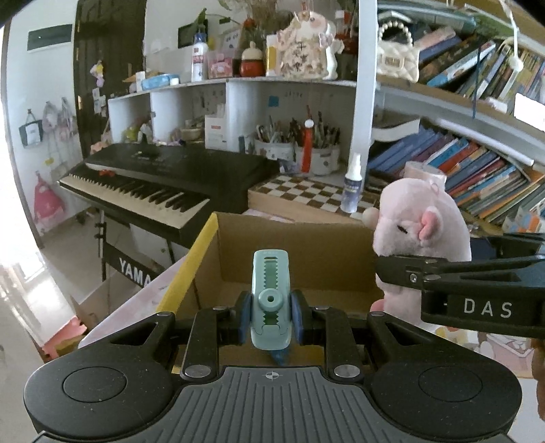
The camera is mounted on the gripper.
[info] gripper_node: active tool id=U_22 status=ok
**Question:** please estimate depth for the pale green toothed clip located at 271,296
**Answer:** 13.6 cm

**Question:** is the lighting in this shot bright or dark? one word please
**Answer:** bright

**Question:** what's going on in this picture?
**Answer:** a black gripper is holding a pale green clip in front of an open cardboard box, in a cluttered room with a keyboard, a pink plush toy and shelves of books.

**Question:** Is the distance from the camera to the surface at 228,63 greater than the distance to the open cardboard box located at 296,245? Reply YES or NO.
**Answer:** YES

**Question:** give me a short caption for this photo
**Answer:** a gripper holds up a small clip in a busy, book-filled room.

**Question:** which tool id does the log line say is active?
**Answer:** the active tool id is U_22.

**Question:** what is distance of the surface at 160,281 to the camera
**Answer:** 36.8 cm

